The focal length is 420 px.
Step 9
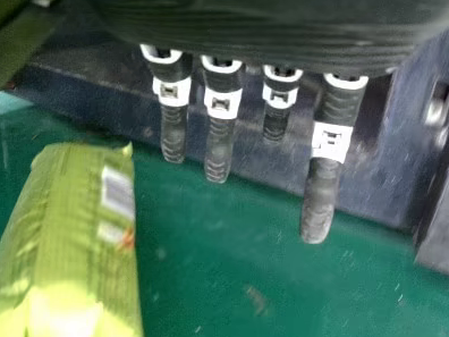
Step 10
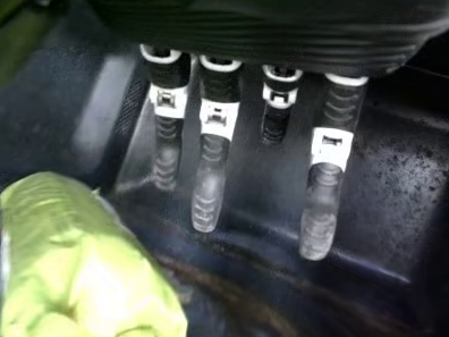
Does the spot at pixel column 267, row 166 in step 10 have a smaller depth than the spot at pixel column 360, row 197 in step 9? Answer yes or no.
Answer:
No
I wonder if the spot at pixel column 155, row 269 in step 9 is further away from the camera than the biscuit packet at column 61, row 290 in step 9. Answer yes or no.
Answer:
Yes
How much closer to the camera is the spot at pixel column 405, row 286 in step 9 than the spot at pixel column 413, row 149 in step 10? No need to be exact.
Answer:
9 centimeters
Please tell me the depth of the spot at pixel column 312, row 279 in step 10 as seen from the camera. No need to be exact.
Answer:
30 centimeters
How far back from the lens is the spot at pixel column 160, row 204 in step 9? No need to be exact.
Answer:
25 centimeters
